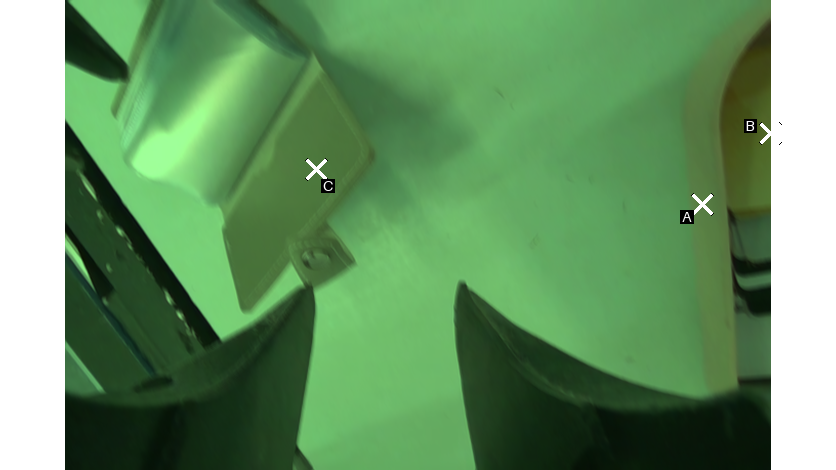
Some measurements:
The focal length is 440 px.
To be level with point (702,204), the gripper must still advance 1.3 inches.
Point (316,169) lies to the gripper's left.
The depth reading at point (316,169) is 7.4 inches.
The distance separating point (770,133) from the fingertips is 5.5 inches.
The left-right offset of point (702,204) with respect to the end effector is 4.7 inches right.
